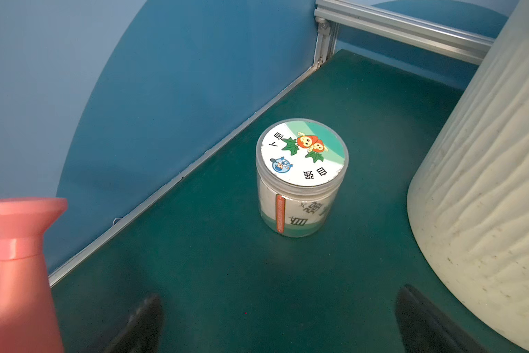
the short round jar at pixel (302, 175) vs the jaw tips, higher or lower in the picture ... higher
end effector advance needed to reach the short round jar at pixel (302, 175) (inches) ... 4.0
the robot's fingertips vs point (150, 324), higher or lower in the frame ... higher
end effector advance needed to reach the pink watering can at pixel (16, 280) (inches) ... 0.9
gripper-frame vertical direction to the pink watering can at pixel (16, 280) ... down
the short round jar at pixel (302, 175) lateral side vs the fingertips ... right
